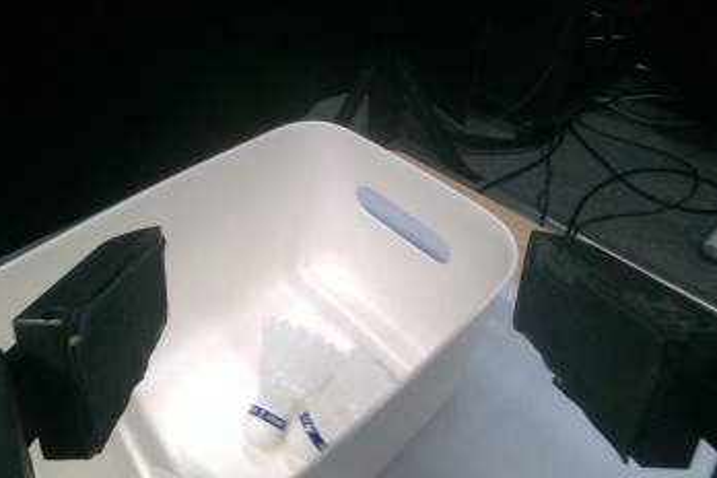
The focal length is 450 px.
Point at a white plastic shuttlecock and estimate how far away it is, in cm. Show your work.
Position in the image: (301, 359)
Opposite edges: (245, 429), (309, 333)
Apparent span = sqrt((309 - 245)**2 + (429 - 333)**2) = 115 px
Actual span ~ 8.9 cm
Depth = focal length * actual span / apparent span = 450 * 8.9 / 115 = 34.8 cm
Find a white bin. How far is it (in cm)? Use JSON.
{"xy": [283, 248], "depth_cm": 38.7}
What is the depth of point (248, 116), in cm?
142.3
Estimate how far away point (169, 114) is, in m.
1.266
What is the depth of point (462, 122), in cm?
133.5
